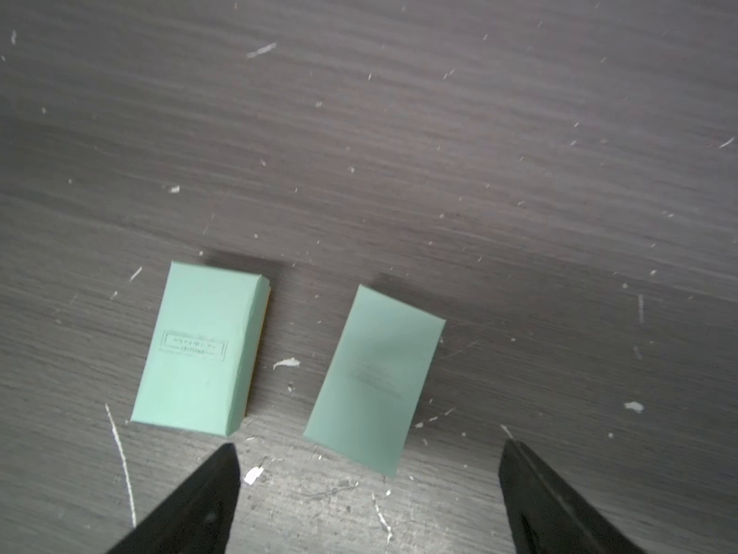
- Would the framed-print box @ (199, 347) be right of centre in a horizontally flipped copy of this image? Answer in JSON.
- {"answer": "yes"}
- Relative to the framed-print box @ (199, 347), is steering to the right a move toward or away from it? Answer in JSON.
- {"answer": "away from"}
